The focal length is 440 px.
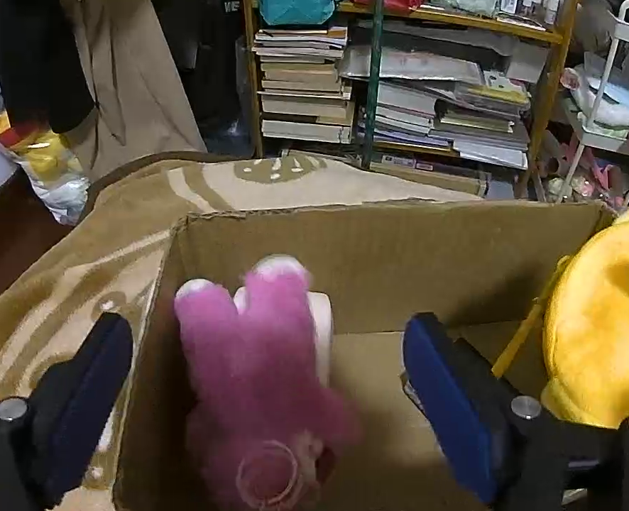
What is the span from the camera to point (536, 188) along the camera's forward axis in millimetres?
990

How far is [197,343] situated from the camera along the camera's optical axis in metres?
0.168

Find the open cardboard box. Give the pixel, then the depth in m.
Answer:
(366, 245), 0.224 m

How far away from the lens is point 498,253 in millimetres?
236

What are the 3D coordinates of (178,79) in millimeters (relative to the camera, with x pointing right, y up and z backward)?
(-284, 370, -840)

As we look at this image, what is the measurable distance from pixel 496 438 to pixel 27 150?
1.000m

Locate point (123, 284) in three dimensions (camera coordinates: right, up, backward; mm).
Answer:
(-150, -26, -325)

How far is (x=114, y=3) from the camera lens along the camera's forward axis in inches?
26.98

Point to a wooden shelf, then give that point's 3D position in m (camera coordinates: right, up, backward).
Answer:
(488, 23), at (0.360, 0.447, -0.736)

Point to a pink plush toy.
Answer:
(267,387)

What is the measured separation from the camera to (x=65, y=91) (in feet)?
2.357

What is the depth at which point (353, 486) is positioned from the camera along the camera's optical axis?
21.9 centimetres

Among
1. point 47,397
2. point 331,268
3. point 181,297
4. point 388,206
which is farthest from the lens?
point 331,268

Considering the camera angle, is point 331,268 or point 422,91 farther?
point 422,91

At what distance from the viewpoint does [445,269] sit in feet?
0.792

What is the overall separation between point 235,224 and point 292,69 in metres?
0.756

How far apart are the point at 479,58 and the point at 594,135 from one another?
1.053 ft

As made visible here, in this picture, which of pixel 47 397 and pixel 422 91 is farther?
pixel 422 91

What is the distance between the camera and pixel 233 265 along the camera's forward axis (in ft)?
0.745

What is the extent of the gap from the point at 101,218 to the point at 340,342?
26.7cm
